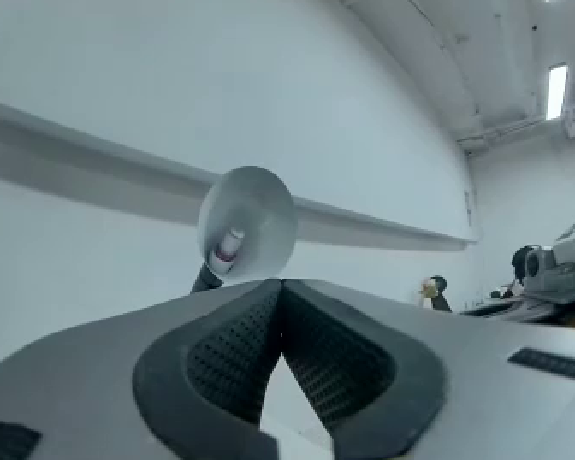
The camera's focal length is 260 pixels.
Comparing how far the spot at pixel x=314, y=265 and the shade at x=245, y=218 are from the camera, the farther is the spot at pixel x=314, y=265.
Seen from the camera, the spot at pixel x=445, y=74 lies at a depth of 2.103 meters.
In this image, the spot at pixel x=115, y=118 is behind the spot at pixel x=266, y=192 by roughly 0.170 meters.
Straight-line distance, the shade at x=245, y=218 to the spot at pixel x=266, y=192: 0.050 meters.
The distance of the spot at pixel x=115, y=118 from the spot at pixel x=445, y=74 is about 2.926 meters.
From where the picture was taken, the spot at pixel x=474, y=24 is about 1.607 meters away.
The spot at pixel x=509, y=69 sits 2.054 meters from the camera.
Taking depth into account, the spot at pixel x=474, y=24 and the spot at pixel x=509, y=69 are 0.918 meters apart.
